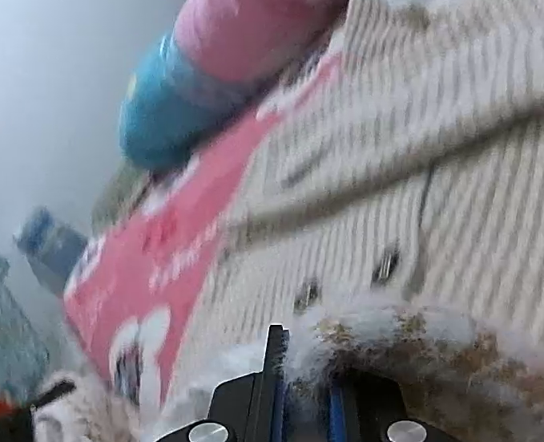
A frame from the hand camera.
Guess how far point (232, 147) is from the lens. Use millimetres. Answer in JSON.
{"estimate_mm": 890}
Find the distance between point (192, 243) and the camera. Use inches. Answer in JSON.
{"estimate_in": 27.4}
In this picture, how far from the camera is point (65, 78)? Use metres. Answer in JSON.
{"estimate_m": 2.466}
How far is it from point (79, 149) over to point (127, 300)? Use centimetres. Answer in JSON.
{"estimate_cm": 192.5}
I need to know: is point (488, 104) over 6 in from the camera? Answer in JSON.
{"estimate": true}
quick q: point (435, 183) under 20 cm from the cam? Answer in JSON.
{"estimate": false}
